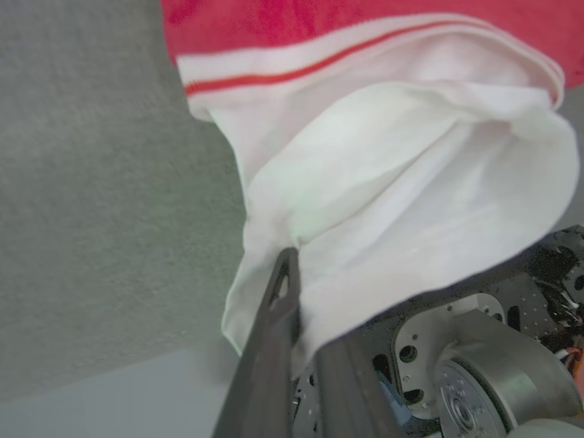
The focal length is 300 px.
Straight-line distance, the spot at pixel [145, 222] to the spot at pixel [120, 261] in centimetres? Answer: 2.4
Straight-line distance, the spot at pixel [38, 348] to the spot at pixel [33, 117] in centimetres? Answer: 12.0
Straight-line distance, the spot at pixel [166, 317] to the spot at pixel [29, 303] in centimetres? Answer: 6.4
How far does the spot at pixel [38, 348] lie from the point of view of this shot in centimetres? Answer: 15.5
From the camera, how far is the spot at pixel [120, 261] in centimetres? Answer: 13.9
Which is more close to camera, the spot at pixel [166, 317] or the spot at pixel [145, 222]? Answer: spot at pixel [145, 222]
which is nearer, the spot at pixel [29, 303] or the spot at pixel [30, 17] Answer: spot at pixel [30, 17]
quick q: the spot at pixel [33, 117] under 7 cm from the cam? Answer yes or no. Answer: no
